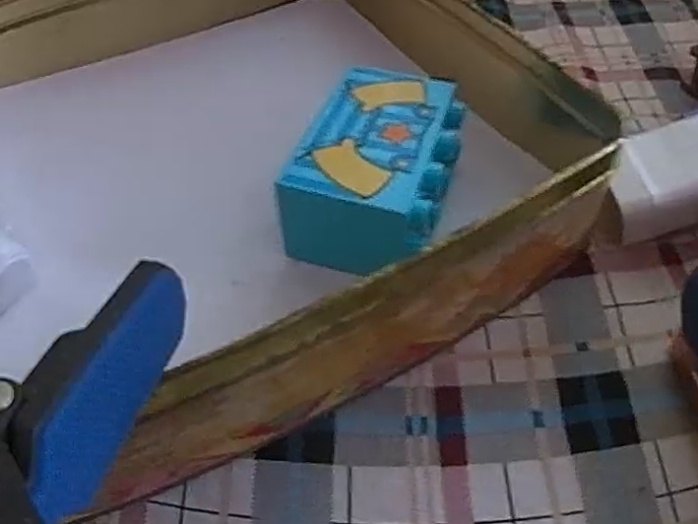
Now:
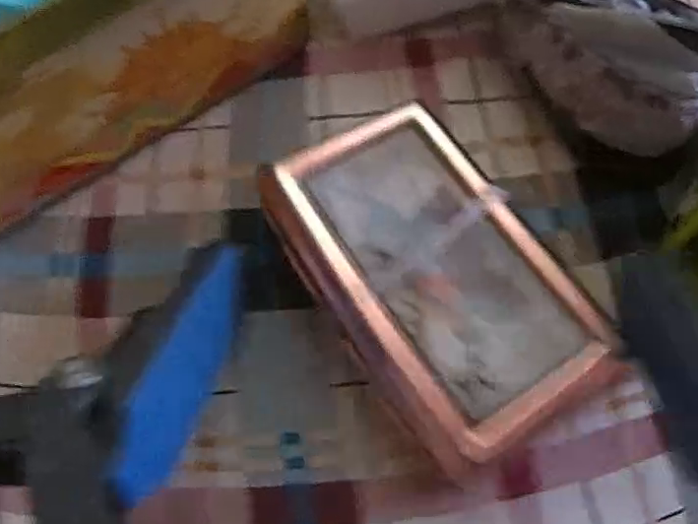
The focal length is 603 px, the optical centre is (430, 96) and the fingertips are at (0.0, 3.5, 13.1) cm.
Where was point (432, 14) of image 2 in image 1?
[684, 225]
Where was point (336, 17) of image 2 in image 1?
[617, 228]
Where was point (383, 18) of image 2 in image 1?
[652, 229]
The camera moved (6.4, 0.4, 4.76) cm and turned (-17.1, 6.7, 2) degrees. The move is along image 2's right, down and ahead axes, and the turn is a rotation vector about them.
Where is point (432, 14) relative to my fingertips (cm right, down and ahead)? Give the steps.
In image 1: (684, 225)
Lens distortion: too large to triangulate
Depth ~ 15.8 cm
Right of the camera = (x - centre x) * depth / focal length = (432 - 430) * 15.8 / 603 = 0.1 cm
Down from the camera = (y - centre y) * depth / focal length = (14 - 96) * 15.8 / 603 = -2.1 cm
Offset = (right, down, depth) - fingertips = (0.1, -2.1, 15.8) - (0.0, 3.5, 13.1) = (0.1, -5.6, 2.7) cm
Would closing now pinch that exact spot? no
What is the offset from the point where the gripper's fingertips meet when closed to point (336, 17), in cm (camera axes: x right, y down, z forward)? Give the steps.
In image 1: (617, 228)
Lens distortion: small
Without the rotation = (617, 228) rotated by (17.1, -6.7, -2) degrees = (540, 39)
Parallax in x = 540 - 336 = 204 px
Pixels from centre = 540 - 430 = 110 px
Depth = (focal length * move right - pixels from centre * move ahead) / parallax = (603 * 6.4 - 110 * 4.76) / 204 = (3859.2 - 523.6) / 204 = 3335.6 / 204 = 16.4 cm
Right of the camera = (x - centre x) * depth / focal length = (336 - 430) * 16.4 / 603 = -2.6 cm
Down from the camera = (y - centre y) * depth / focal length = (17 - 96) * 16.4 / 603 = -2.1 cm
Offset = (right, down, depth) - fingertips = (-2.6, -2.1, 16.4) - (0.0, 3.5, 13.1) = (-2.6, -5.6, 3.3) cm
Would closing now pinch that exact spot? no
